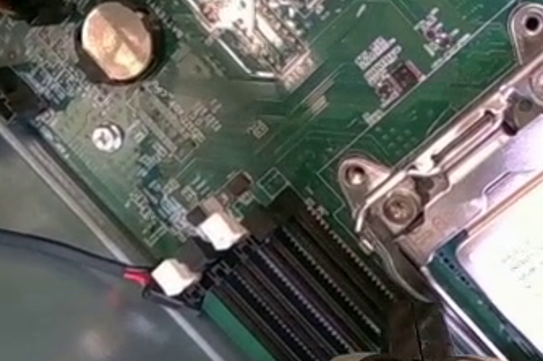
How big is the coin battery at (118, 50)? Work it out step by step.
Real size ≈ 2.1 cm
Edges: (118, 0), (118, 83)
Size in the image = 83 - 0 = 83 px
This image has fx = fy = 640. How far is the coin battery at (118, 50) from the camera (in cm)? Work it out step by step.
Depth = focal length · real size / size in the image = 640 · 2.1 / 83 = 16.2 cm
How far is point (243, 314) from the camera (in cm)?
17.8
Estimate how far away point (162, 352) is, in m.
0.17
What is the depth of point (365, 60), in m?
0.16
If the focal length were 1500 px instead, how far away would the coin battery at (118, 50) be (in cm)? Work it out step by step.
Depth = focal length · real size / size in the image = 1500 · 2.1 / 83 = 38.0 cm
